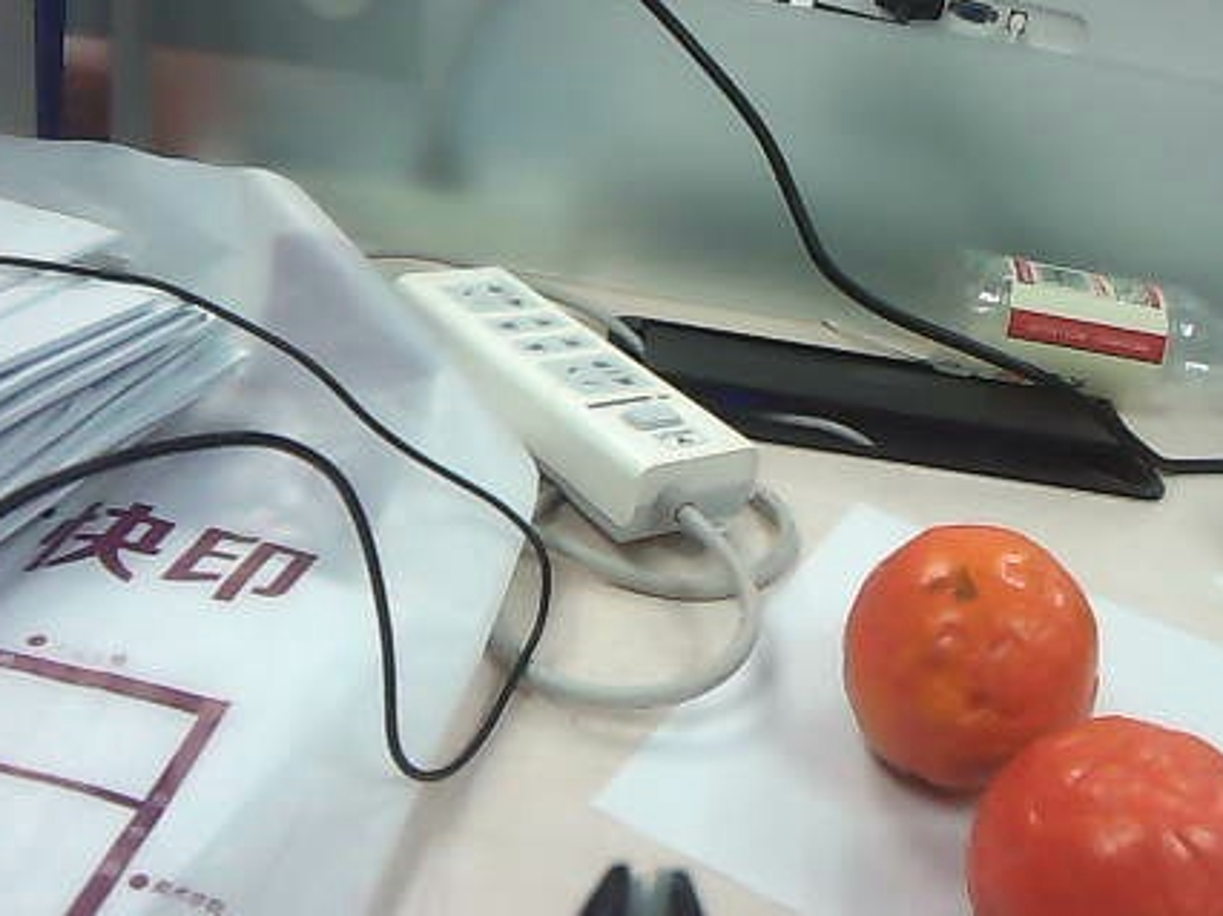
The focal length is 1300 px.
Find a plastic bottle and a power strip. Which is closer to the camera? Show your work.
Plastic bottle: pixel (1135, 337), depth ≈ 65.3 cm
Power strip: pixel (618, 437), depth ≈ 47.0 cm
Depths: 47.0 < 65.3
Closer: power strip
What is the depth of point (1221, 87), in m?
0.677
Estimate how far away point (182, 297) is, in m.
0.411
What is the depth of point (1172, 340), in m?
0.663
